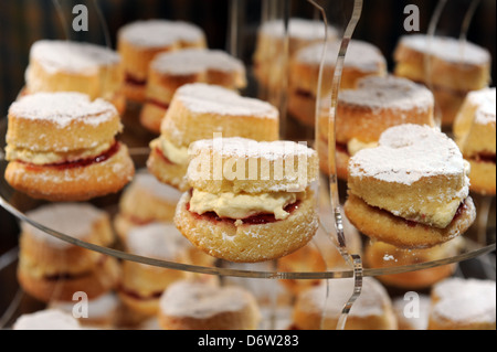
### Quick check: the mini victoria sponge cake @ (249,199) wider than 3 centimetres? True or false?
true

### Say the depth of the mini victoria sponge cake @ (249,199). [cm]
42.9 centimetres

